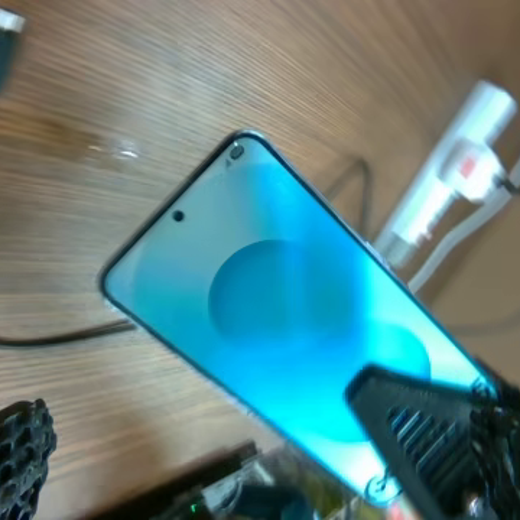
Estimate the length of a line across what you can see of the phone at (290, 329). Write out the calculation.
Real size ≈ 6.9 cm
Edge pixels: (228, 392), (371, 249)
Size in the image = √((371 - 228)² + (392 - 249)²) = 202 px
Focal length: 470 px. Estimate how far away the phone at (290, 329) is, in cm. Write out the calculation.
Distance = focal length · real size / size in the image = 470 · 6.9 / 202 = 16.1 cm
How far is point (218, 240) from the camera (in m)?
0.145
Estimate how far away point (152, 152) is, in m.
0.235
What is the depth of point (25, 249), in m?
0.219
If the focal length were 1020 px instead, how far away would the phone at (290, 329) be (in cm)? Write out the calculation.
Distance = focal length · real size / size in the image = 1020 · 6.9 / 202 = 34.8 cm
